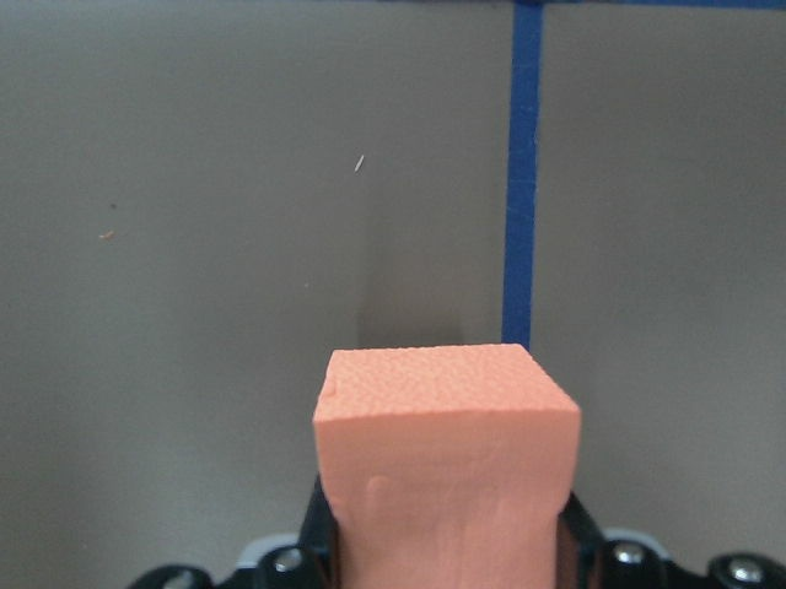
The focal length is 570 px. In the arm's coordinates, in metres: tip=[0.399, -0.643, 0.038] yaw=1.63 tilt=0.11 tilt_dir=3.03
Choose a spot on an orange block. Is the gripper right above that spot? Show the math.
Orange block: pixel (448, 444)
Spot straight below the gripper: (438, 501)
Offset right in the image ≈ 0.000 m
Offset up in the image ≈ 0.023 m
Image right, in the arm's axes = (cos(yaw), sin(yaw)) = (cos(1.63), sin(1.63)) = (-0.059, 0.998)
Image up, in the arm's axes = (-sin(yaw), cos(yaw)) = (-0.998, -0.059)
Move = offset right * image right + offset up * image up = 0.000 * (-0.059, 0.998) + 0.023 * (-0.998, -0.059) = (-0.023, -0.001) m
Goal = tip + move = (0.399, -0.643) + (-0.023, -0.001) = (0.376, -0.644) m
Length of the move = sqrt((-0.023)^2 + (-0.001)^2) = 0.023 m
Lined up (within 0.02 m)? 0.023 >= 0.02, so no
